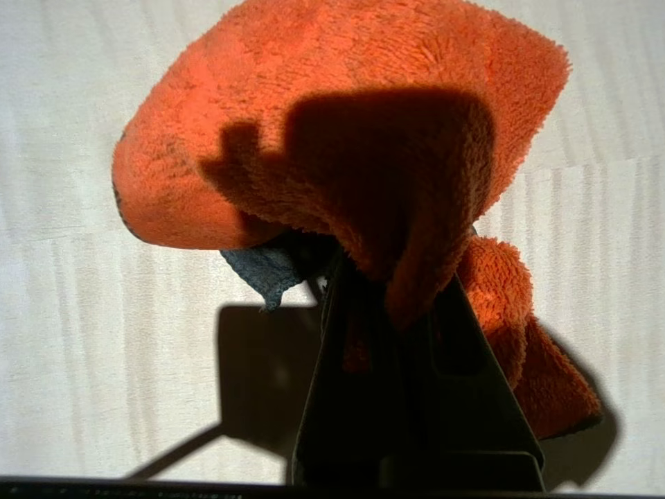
- Compute the depth of the spot at [23, 198] in camera coordinates. [m]
- ~0.161 meters
- Estimate the distance between the camera and the spot at [175, 402]. [m]
- ~0.170 meters
- Checking: how far is the spot at [157, 404] from my camera right now? [m]
- ~0.170 meters
- Tell me the distance from the camera to the spot at [0, 249]. [m]
- ~0.162 meters
- Range to the spot at [176, 355]? [m]
- ~0.168 meters
- How far off is the spot at [245, 309] from whoever took this picture? [m]
- ~0.167 meters
- Tell me how far into the scene the spot at [605, 328] sits, measured from the camera. [m]
- ~0.174 meters
- How far does the spot at [245, 309] sit from the spot at [176, 355]? [m]
- ~0.031 meters
